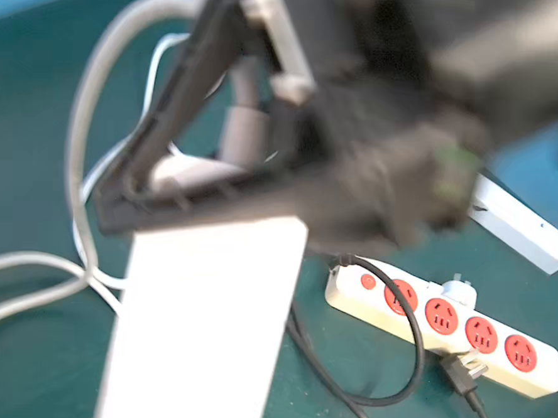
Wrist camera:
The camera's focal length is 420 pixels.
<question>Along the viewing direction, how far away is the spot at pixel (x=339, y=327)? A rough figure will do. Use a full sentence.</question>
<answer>The z-distance from the camera to the spot at pixel (x=339, y=327) is 40 centimetres.</answer>
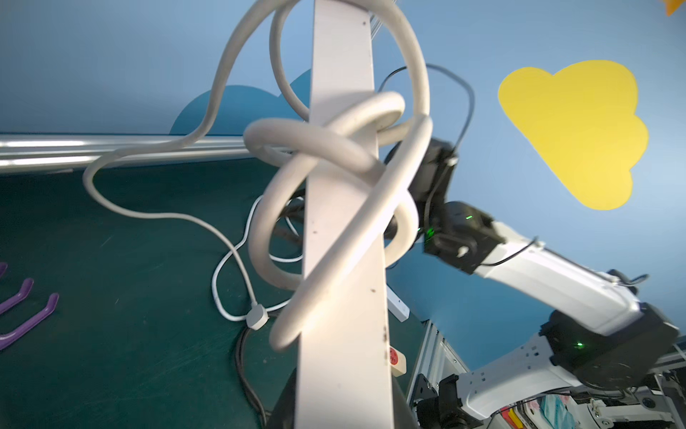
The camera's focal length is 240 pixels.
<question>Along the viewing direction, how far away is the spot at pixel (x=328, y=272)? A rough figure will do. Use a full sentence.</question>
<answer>The z-distance from the camera to the spot at pixel (x=328, y=272) is 6 centimetres.</answer>
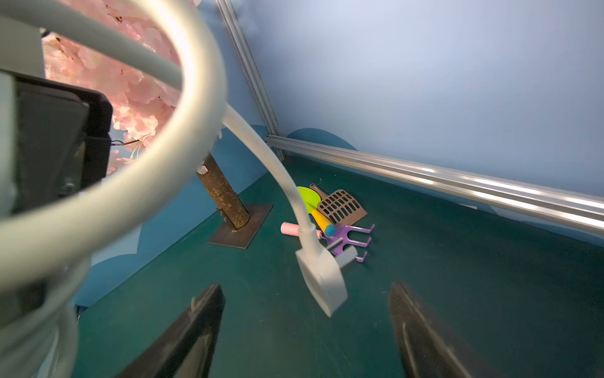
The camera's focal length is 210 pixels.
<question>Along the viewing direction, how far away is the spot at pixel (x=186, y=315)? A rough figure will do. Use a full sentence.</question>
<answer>The z-distance from the camera to the spot at pixel (x=186, y=315) is 7 centimetres.</answer>
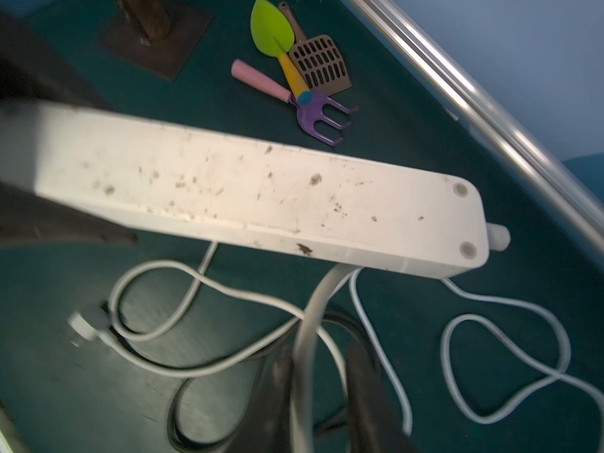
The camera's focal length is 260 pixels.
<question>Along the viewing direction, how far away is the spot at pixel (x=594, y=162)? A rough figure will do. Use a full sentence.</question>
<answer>The z-distance from the camera to the spot at pixel (x=594, y=162) is 33 centimetres.</answer>
